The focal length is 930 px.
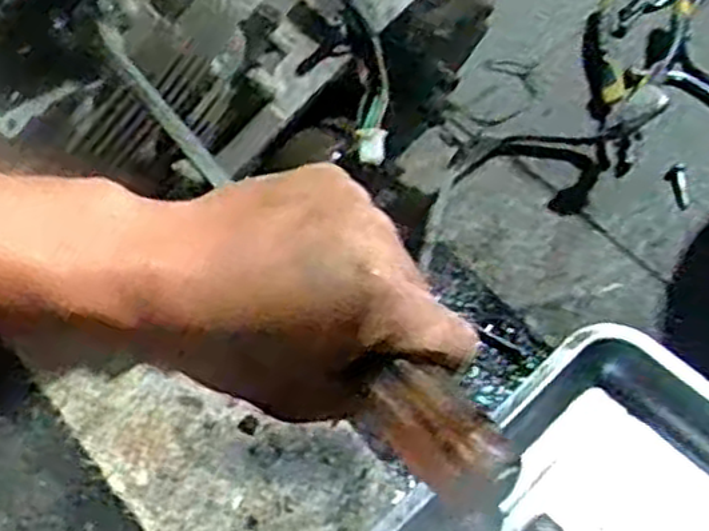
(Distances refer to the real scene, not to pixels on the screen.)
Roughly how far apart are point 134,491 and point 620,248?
1.359 ft

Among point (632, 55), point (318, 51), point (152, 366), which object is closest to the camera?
point (318, 51)

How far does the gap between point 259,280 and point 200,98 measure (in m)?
0.26

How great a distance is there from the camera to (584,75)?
82.8 centimetres

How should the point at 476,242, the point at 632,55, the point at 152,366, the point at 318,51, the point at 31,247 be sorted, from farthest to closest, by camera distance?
1. the point at 632,55
2. the point at 476,242
3. the point at 152,366
4. the point at 318,51
5. the point at 31,247

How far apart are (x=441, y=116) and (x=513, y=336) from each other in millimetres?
183

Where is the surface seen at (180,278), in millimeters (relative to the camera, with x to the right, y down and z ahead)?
(-57, 4, 302)

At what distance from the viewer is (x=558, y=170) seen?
30.59 inches

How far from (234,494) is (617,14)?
1.854 ft

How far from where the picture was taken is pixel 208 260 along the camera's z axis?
306 millimetres

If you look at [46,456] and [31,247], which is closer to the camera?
[31,247]

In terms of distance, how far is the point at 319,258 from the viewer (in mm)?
304

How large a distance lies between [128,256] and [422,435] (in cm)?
11.1

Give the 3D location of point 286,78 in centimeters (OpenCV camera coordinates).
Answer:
(-4.3, -11.7, 57.9)

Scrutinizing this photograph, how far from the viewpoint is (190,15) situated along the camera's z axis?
475 mm

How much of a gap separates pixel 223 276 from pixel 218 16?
0.23 m

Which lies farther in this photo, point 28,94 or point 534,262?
point 534,262

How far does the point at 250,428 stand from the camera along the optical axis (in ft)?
2.11

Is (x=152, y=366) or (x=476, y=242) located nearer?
(x=152, y=366)

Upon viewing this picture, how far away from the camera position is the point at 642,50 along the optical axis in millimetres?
831

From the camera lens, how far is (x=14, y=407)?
65.0 cm

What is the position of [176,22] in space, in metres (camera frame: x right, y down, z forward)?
(-0.090, -0.124, 0.469)

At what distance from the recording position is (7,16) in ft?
1.52
